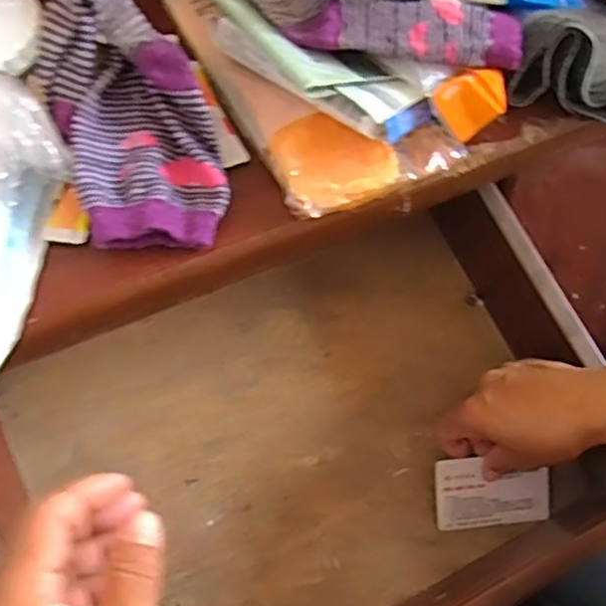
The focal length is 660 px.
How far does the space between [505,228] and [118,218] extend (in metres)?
0.26

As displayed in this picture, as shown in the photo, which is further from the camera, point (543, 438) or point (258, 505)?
point (258, 505)

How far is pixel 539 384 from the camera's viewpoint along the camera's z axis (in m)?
0.39

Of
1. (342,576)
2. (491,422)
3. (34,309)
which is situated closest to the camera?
(34,309)

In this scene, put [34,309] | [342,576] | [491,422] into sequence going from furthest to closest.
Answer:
[342,576] → [491,422] → [34,309]

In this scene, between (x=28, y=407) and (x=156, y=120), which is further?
(x=28, y=407)

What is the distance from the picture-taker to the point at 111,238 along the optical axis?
0.35 m

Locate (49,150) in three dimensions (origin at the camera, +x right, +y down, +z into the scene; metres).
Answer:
(-0.127, -0.076, 0.352)

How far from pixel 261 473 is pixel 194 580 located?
8.5 centimetres

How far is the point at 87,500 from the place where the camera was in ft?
0.91

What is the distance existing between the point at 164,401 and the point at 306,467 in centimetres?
11.7

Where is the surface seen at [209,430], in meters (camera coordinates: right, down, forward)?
(-0.068, 0.095, 0.489)

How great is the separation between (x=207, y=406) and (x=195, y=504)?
71mm

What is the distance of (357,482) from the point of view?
1.565ft

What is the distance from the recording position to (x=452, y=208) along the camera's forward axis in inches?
22.07

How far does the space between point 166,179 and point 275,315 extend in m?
0.18

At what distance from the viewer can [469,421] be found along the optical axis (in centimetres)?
41.7

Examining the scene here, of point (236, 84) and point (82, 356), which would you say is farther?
point (82, 356)

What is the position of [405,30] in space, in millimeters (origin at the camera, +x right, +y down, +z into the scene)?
(57, -149, 367)

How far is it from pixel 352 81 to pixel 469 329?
234 millimetres

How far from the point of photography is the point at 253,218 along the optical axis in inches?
14.65

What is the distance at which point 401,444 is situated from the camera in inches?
19.14

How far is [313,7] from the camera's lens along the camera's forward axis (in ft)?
1.28
